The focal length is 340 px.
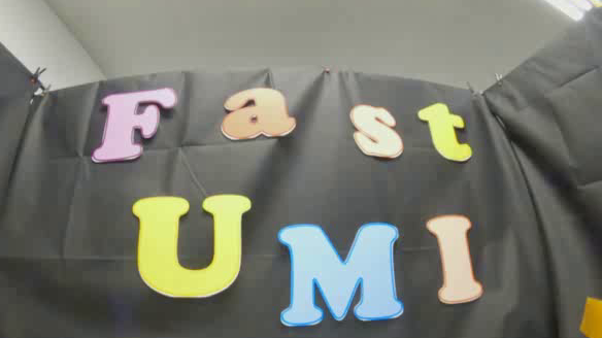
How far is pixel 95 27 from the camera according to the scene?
2.25 m

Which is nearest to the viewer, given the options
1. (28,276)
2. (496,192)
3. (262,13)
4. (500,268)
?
(28,276)

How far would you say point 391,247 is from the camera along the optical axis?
95.7 cm

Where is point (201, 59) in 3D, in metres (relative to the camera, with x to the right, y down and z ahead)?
(-0.806, -1.167, 2.747)

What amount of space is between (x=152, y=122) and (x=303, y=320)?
0.93 m

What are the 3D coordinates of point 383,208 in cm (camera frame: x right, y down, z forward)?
(27.0, 13.2, 103.8)

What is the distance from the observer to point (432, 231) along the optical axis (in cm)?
100.5

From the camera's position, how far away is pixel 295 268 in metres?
0.89

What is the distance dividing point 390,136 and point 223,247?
0.75 metres

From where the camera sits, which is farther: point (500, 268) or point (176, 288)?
point (500, 268)

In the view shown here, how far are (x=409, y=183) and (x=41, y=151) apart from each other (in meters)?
1.32

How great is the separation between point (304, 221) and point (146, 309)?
547 mm

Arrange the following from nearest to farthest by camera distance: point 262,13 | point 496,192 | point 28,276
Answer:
point 28,276 < point 496,192 < point 262,13

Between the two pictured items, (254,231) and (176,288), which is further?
(254,231)

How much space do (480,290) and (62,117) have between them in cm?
167.9

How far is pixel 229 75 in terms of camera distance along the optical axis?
132.7 cm

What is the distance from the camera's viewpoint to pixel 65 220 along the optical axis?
2.723 ft

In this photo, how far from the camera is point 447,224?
40.49 inches

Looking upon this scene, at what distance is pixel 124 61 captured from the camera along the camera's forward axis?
2677 mm

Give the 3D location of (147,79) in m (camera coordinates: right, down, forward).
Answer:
(-0.606, -0.466, 1.256)

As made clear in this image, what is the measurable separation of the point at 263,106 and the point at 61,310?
105.3cm

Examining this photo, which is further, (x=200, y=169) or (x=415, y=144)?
(x=415, y=144)

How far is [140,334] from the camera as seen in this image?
2.313 feet
